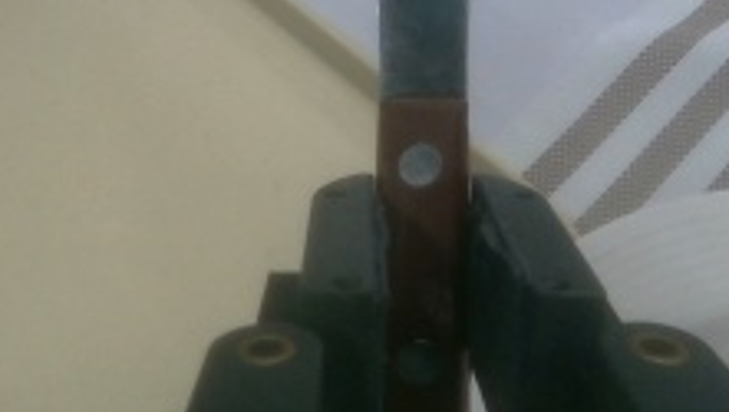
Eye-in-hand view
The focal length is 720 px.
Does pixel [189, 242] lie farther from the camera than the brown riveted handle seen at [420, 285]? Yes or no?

Yes.

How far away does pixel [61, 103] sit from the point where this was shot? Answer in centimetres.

24.4

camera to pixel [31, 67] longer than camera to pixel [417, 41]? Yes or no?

Yes.

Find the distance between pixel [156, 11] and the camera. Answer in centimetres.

26.2

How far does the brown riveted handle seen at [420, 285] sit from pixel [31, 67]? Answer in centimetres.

21.2

